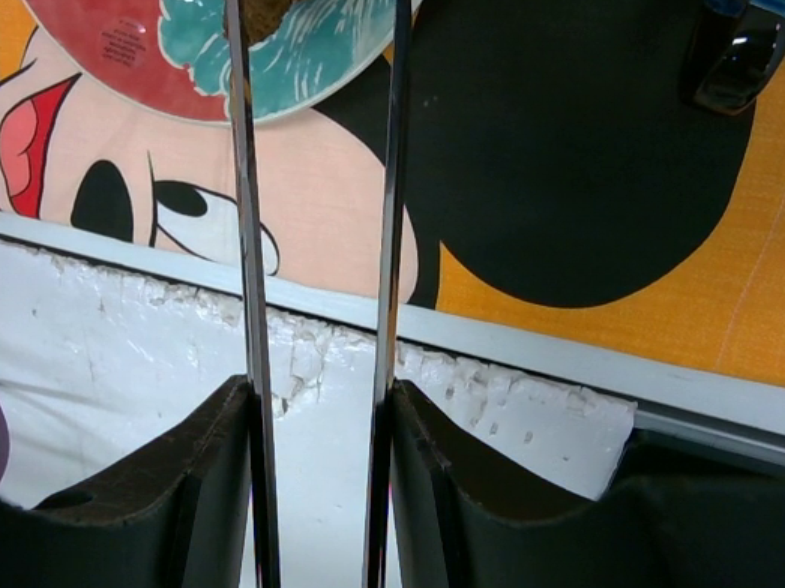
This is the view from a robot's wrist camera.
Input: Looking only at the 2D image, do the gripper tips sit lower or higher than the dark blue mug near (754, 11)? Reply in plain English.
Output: In the 2D image, the gripper tips appear lower than the dark blue mug near (754, 11).
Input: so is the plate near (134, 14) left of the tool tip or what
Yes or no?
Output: yes
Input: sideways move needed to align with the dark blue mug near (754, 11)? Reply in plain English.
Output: For the fingers to line up with the dark blue mug near (754, 11), the hand should shift 11.2 cm right.
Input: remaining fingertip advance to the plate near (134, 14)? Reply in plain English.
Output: Along where the gripper points, the separation between its tips and the plate near (134, 14) is 19.3 cm.
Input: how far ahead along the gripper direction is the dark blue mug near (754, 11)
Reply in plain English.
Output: To be level with the dark blue mug near (754, 11), the gripper must still advance 7.6 cm.
